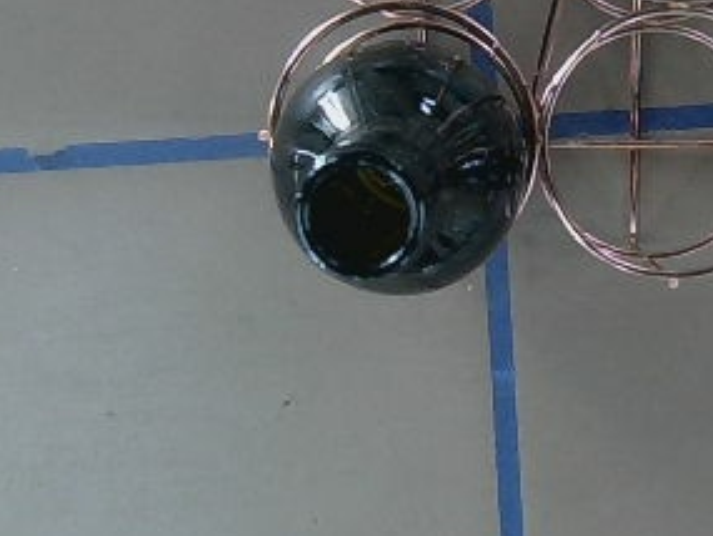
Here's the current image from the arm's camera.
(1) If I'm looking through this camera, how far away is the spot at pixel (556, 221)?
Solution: roughly 47.8 centimetres
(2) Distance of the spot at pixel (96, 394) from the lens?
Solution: roughly 51.1 centimetres
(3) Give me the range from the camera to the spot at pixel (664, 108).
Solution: roughly 46.5 centimetres
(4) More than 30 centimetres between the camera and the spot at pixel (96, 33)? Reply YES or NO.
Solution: YES
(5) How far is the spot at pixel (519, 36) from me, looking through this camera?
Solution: roughly 47.1 centimetres
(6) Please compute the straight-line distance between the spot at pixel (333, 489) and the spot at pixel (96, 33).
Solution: roughly 21.3 centimetres
